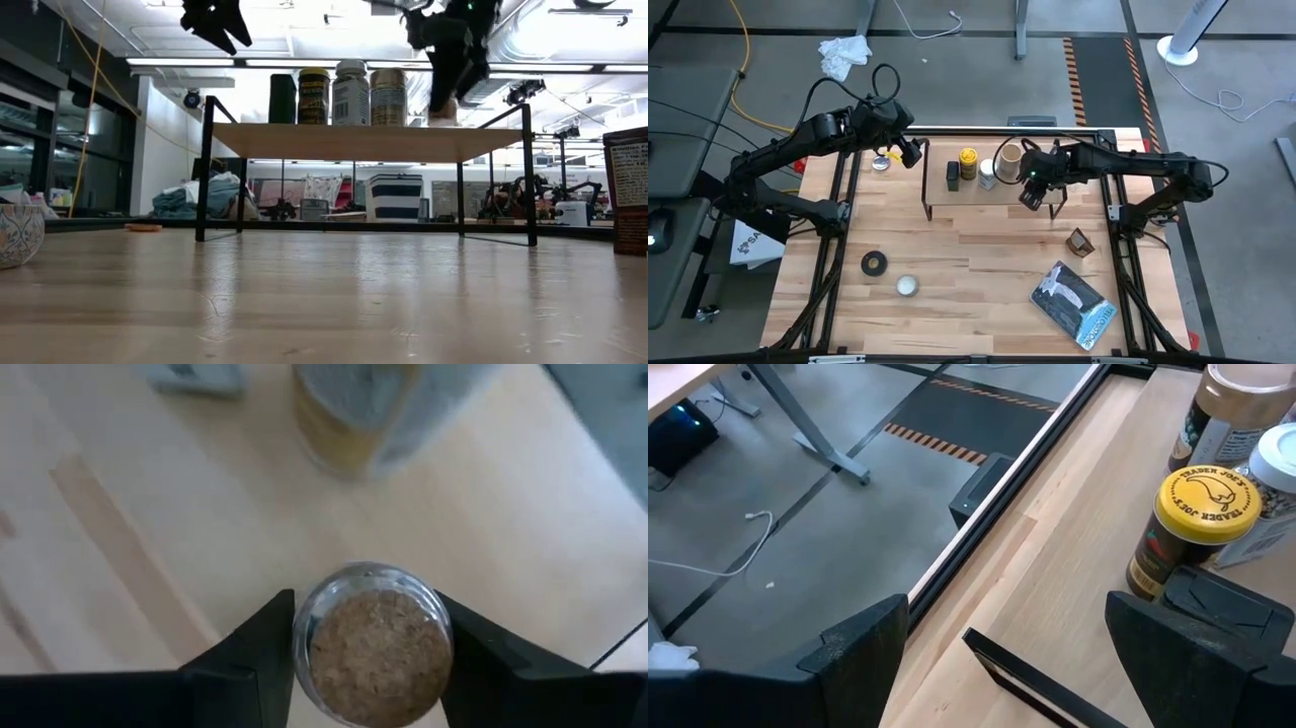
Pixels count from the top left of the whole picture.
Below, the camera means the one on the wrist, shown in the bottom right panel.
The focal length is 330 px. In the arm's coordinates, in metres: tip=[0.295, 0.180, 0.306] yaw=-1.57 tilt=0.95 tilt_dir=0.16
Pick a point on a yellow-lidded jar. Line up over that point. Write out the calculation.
Yellow-lidded jar: pixel (1191, 530)
Spot straight below the gripper: (1033, 684)
Gap right in the image ≈ 0.093 m
Gap up in the image ≈ 0.058 m
Image right, in the arm's axes = (cos(yaw), sin(yaw)) = (cos(-1.57), sin(-1.57)) = (0.001, -1.000)
Image up, in the arm's axes = (-sin(yaw), cos(yaw)) = (1.000, 0.001)
Move = gap right · image right + gap up · image up = 0.093 · (0.001, -1.000) + 0.058 · (1.000, 0.001) = (0.058, -0.093) m
Target = tip + move = (0.295, 0.180) + (0.058, -0.093) = (0.353, 0.087) m
Distance to move = √(0.058² + (-0.093)²) = 0.110 m
Lined up before the move (within 0.02 m)? 0.110 ≥ 0.02, so no
